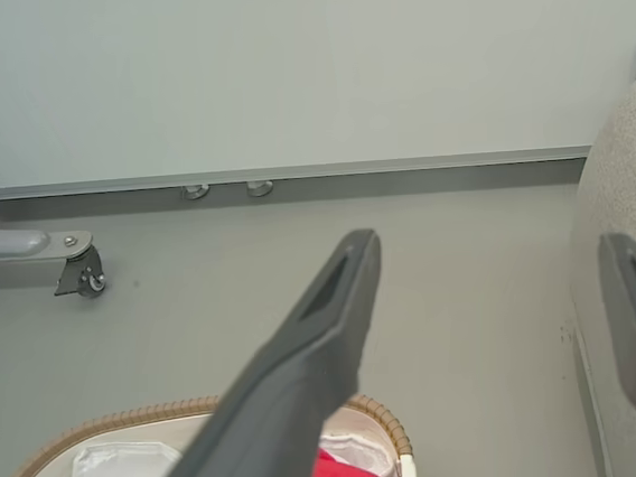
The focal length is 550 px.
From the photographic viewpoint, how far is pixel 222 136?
82.0 centimetres

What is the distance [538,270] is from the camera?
676 millimetres

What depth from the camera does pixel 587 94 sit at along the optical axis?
0.646m

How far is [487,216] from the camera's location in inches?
30.57

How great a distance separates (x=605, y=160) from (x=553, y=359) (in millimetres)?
293

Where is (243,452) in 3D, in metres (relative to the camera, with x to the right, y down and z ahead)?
(-0.009, 0.026, 0.071)

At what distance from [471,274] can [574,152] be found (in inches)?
8.96

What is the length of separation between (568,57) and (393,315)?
387 millimetres

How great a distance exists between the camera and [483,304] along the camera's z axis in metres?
0.661

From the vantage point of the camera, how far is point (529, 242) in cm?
71.7

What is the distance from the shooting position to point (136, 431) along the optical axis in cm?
49.0

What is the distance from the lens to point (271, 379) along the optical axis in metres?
0.081

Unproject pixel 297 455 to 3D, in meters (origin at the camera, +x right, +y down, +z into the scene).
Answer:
(-0.003, 0.030, 0.078)

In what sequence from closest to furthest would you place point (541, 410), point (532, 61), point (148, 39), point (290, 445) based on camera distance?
point (290, 445) → point (541, 410) → point (532, 61) → point (148, 39)

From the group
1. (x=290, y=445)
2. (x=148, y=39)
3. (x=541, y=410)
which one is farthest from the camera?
(x=148, y=39)

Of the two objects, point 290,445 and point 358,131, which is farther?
point 358,131

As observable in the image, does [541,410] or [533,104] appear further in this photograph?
[533,104]

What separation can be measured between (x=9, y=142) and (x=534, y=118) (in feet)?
2.432

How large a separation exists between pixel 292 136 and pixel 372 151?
109mm

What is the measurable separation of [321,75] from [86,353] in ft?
1.521

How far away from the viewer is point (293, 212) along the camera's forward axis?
2.963ft

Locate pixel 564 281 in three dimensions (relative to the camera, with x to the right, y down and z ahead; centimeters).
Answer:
(30.7, 5.4, 64.8)

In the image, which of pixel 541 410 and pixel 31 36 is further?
pixel 31 36
